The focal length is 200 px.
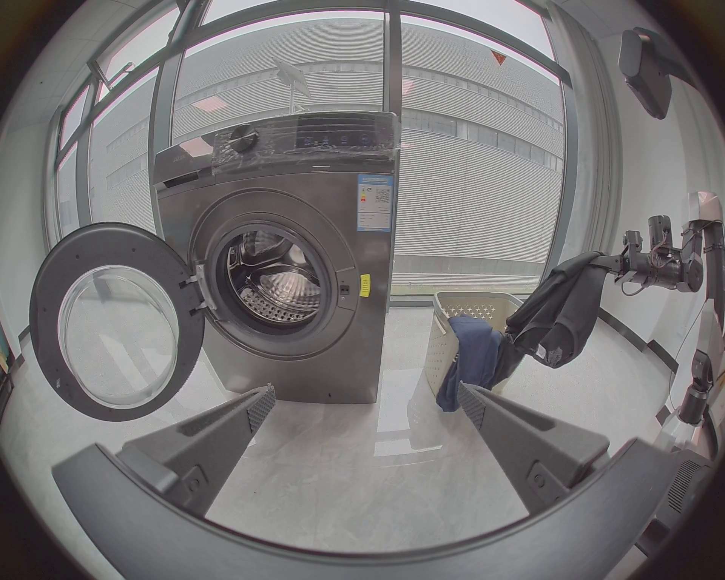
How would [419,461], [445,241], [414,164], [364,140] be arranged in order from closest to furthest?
[364,140] → [419,461] → [414,164] → [445,241]

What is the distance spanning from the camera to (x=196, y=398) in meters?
0.57

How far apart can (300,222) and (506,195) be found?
1.36 m

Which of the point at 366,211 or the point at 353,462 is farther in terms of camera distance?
the point at 353,462

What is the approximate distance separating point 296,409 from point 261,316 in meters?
0.36

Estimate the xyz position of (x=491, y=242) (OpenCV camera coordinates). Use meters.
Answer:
(0.895, -0.325, 1.193)

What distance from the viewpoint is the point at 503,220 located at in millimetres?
1120

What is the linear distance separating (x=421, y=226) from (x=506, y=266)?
0.80m

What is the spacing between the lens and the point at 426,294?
1330 mm

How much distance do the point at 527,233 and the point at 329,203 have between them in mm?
1548

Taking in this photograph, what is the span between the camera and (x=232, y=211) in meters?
0.36

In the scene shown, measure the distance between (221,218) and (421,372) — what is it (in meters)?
0.88

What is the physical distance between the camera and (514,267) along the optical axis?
1309 millimetres

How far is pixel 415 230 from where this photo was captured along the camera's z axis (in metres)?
1.14

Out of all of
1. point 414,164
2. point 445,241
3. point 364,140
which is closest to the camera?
point 364,140

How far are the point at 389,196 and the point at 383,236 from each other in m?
0.08

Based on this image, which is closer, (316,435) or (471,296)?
(316,435)

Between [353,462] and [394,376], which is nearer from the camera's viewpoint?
[353,462]

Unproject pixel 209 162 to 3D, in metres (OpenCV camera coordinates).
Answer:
(-0.317, -0.264, 0.296)

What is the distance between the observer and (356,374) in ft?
1.84

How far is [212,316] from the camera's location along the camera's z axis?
48.1 cm

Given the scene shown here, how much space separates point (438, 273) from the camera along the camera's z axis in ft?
4.22

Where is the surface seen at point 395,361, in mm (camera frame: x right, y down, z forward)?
(149, 325, 850)
